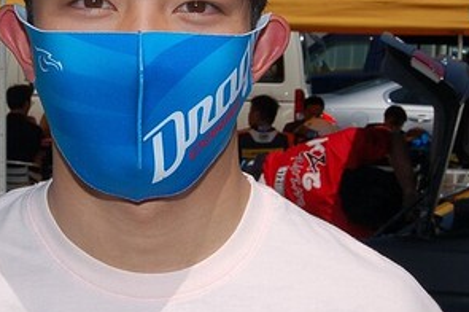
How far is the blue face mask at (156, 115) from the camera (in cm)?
87.5
